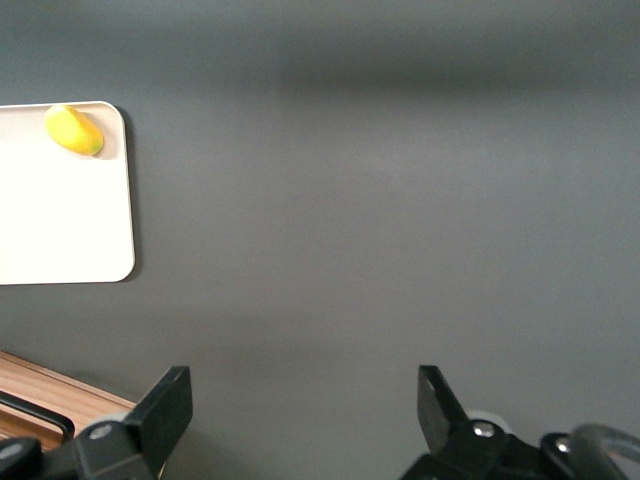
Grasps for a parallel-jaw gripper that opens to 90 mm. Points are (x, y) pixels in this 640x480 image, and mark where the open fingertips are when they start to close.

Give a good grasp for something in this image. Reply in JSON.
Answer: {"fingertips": [[71, 156], [92, 108]]}

